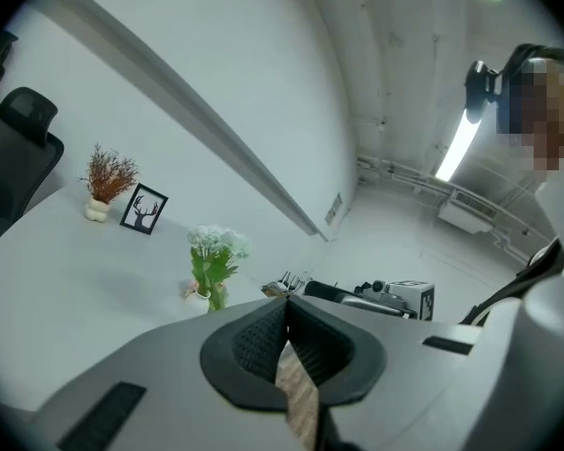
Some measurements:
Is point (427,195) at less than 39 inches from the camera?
no

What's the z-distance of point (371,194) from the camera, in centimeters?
about 299.7 centimeters

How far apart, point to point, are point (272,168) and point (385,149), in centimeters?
about 215.8 centimeters

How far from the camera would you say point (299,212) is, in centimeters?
about 197.0 centimeters

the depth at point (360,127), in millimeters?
about 1910 millimeters

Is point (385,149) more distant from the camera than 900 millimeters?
yes

